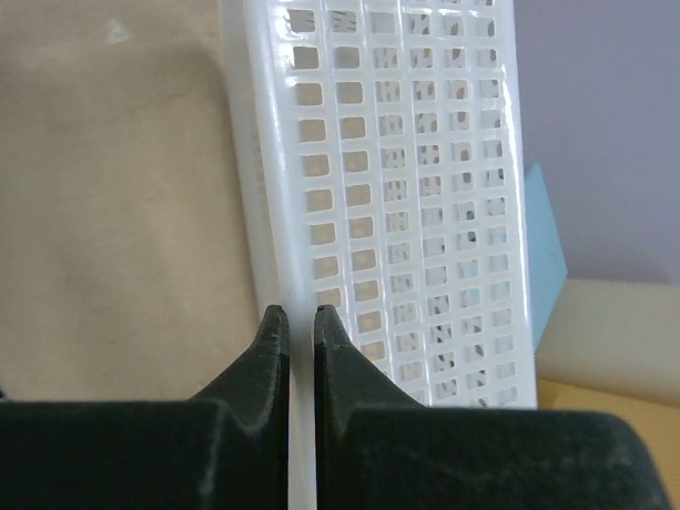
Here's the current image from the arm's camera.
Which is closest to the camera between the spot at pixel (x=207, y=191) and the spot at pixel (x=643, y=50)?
spot at pixel (x=207, y=191)
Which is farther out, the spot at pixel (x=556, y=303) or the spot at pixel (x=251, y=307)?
spot at pixel (x=556, y=303)
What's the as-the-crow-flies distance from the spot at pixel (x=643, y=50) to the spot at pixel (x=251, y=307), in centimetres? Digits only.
60.1
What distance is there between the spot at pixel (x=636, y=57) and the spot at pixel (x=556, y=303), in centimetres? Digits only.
33.5
